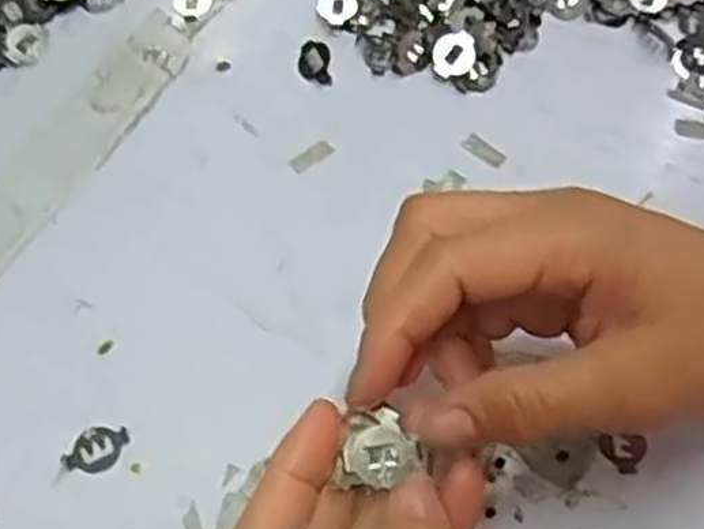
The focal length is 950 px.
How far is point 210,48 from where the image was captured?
1.372ft

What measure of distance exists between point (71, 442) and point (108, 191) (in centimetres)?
10.4

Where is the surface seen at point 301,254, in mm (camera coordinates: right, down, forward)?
(-19, -4, 368)

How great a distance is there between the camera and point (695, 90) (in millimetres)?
403

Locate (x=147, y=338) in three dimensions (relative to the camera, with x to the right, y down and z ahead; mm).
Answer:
(-75, 27, 352)

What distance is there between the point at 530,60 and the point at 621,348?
0.189 meters

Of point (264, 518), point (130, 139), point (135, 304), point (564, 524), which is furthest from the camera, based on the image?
point (130, 139)

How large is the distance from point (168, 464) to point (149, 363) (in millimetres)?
39

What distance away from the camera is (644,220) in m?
0.280

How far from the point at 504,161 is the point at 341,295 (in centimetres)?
9.0

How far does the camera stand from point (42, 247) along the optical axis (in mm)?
371

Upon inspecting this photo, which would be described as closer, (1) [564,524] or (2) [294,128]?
(1) [564,524]

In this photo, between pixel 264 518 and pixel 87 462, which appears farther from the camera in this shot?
pixel 87 462

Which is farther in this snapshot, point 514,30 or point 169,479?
point 514,30

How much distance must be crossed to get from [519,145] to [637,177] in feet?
0.165

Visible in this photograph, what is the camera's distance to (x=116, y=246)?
37.1cm

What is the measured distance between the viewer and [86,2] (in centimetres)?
42.8

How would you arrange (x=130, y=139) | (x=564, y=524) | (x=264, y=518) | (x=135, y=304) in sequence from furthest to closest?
1. (x=130, y=139)
2. (x=135, y=304)
3. (x=564, y=524)
4. (x=264, y=518)

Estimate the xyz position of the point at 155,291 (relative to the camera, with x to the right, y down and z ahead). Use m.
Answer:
(-0.074, 0.010, 0.361)

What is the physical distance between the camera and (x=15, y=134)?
1.299ft

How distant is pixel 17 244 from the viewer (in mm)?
372

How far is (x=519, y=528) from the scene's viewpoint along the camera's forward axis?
0.319 m

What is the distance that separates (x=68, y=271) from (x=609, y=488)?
214mm
